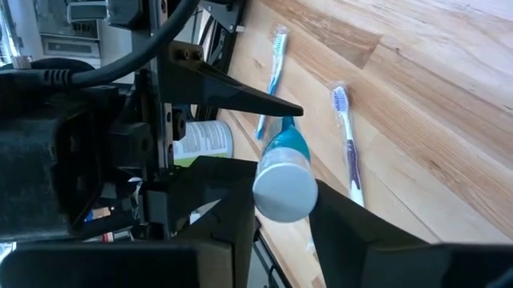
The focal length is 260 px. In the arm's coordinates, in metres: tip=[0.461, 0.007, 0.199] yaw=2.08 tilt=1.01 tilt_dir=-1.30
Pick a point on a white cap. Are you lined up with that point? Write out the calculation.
White cap: at (284, 185)
Spot straight below the gripper: (474, 146)
Gap right in the picture ~ 0.016 m (measured parallel to the ground, though from here the point appears left of the landing spot)
Gap up in the picture ~ 0.008 m (measured parallel to the ground, though from here the point appears below the landing spot)
Picture right, in the arm's axes = (cos(yaw), sin(yaw)) = (cos(2.08), sin(2.08)) = (-0.487, 0.873)
Picture up, in the arm's axes = (-sin(yaw), cos(yaw)) = (-0.873, -0.487)
Move = gap right * picture right + gap up * picture up = 0.016 * (-0.487, 0.873) + 0.008 * (-0.873, -0.487) = (-0.015, 0.010) m
New position = tip + move = (0.461, 0.007) + (-0.015, 0.010) = (0.446, 0.017) m
Distance to move = sqrt((-0.015)**2 + 0.010**2) = 0.018 m
Lined up (within 0.02 m)? 0.018 < 0.02, so yes
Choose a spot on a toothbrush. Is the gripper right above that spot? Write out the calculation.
Toothbrush: at (339, 95)
Spot straight below the gripper: (474, 146)
Gap right in the picture ~ -0.132 m
Gap up in the picture ~ 0.046 m
Picture right, in the arm's axes = (cos(yaw), sin(yaw)) = (cos(2.08), sin(2.08)) = (-0.487, 0.873)
Picture up, in the arm's axes = (-sin(yaw), cos(yaw)) = (-0.873, -0.487)
Move = gap right * picture right + gap up * picture up = -0.132 * (-0.487, 0.873) + 0.046 * (-0.873, -0.487) = (0.024, -0.138) m
New position = tip + move = (0.461, 0.007) + (0.024, -0.138) = (0.485, -0.131) m
Distance to move = sqrt(0.024**2 + (-0.138)**2) = 0.140 m
Lined up (within 0.02 m)? 0.140 >= 0.02, so no
